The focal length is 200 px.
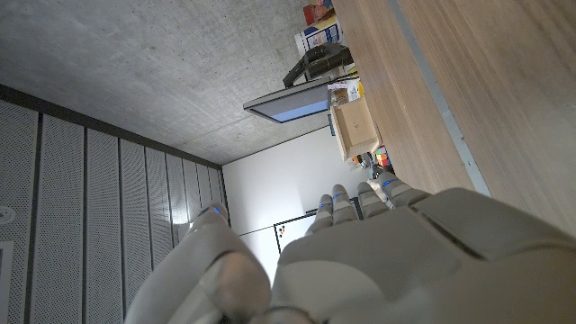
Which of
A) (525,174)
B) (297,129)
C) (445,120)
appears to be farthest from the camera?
(297,129)

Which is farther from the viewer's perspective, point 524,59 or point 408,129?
point 408,129

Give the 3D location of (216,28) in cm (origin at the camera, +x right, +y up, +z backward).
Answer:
(-36.8, 67.0, -101.1)

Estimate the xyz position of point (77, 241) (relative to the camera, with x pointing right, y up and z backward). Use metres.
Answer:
(-1.179, -0.357, -1.114)

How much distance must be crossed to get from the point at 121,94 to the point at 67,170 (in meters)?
0.51

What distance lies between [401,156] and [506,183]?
0.748 feet

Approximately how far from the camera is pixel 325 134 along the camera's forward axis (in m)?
2.45

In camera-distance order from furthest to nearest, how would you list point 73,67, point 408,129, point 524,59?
1. point 73,67
2. point 408,129
3. point 524,59

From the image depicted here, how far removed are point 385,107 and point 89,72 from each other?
1468mm

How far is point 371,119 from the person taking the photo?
589 millimetres

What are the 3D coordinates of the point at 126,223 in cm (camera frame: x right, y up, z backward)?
(-112.8, -32.9, -138.4)

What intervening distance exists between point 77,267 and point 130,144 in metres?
0.84

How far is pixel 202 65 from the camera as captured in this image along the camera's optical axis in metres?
1.19

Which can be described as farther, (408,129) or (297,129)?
(297,129)

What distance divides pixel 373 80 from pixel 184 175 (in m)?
2.06

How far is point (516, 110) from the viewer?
0.471ft

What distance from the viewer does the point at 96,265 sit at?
1162 millimetres

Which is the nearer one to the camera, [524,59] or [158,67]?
[524,59]

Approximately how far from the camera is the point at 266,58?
1.26 meters

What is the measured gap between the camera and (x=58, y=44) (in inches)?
35.67

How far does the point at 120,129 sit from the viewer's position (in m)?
1.54

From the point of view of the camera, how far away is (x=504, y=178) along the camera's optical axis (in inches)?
6.72

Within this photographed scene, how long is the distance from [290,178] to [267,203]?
399 mm
